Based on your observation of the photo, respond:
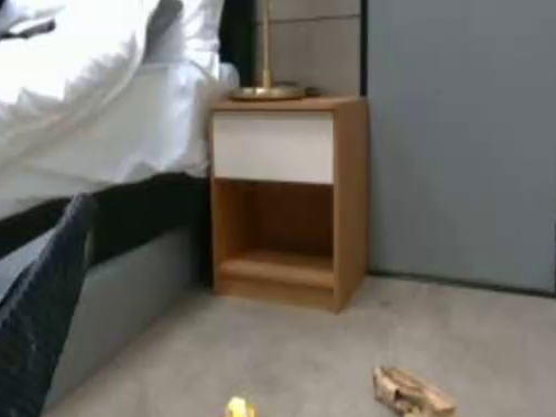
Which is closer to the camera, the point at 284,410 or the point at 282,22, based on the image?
the point at 284,410

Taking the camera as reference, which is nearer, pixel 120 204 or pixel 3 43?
pixel 3 43

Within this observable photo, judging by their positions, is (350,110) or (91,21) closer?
(91,21)

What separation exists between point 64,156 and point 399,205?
3.188 ft

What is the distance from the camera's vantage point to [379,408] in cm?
103.4

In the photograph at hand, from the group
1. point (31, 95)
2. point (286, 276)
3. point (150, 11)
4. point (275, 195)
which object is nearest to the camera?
point (31, 95)

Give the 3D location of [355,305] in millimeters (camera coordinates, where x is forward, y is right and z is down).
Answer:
(1485, 213, 203)

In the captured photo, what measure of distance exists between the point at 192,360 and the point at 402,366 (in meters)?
0.477

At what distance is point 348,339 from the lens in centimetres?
130.5

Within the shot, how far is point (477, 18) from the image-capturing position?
57.89 inches

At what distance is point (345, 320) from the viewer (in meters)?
1.398

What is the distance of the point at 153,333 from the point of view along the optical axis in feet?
4.504

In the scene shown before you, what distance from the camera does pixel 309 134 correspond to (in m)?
1.387

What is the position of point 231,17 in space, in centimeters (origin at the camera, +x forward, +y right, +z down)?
(170.8, -14.3, -44.5)

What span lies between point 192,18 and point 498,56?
84.4cm

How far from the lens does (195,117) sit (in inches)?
56.49

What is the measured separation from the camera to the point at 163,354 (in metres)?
1.272

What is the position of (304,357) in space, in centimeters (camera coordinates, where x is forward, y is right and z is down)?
(123.4, 6.1, 25.8)

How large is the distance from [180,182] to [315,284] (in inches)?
16.79

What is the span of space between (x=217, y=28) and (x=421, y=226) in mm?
747

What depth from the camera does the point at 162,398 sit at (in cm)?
110.2

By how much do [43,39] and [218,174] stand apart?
561 millimetres

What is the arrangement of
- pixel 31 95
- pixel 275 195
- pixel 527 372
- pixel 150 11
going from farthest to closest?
pixel 275 195 > pixel 150 11 > pixel 527 372 > pixel 31 95
